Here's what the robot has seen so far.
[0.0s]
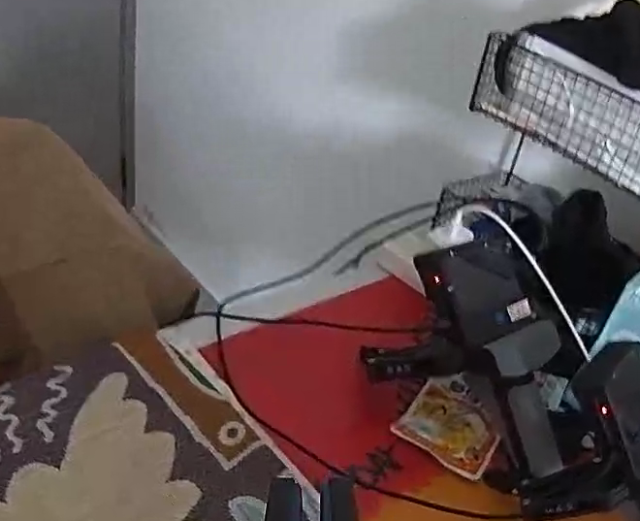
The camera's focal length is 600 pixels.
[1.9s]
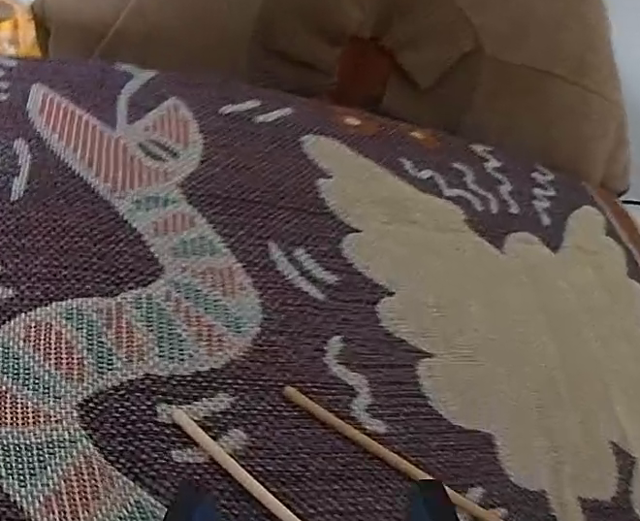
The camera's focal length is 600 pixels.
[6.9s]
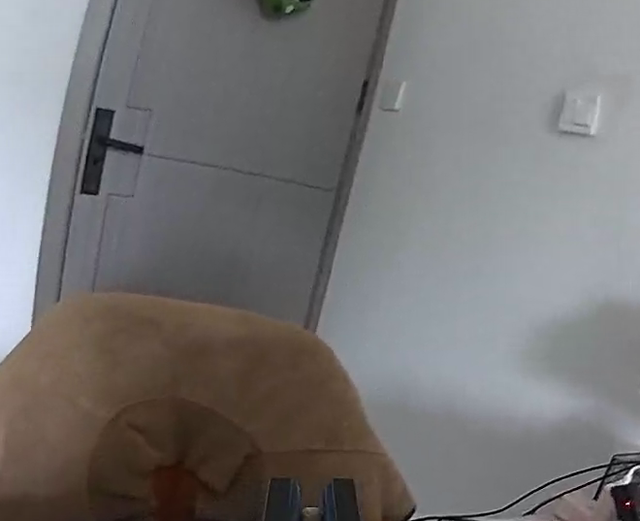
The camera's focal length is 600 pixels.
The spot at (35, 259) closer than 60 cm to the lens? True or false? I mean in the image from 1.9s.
true
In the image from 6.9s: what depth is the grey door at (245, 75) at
162.4 cm
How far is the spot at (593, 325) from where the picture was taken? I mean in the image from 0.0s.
53.7 cm
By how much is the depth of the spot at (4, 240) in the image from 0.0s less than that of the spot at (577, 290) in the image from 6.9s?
50.1 cm
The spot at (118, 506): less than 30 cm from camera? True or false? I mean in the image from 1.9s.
true
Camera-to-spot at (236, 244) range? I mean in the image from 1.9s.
27.5 cm
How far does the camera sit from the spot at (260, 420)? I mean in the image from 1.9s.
22.3 cm
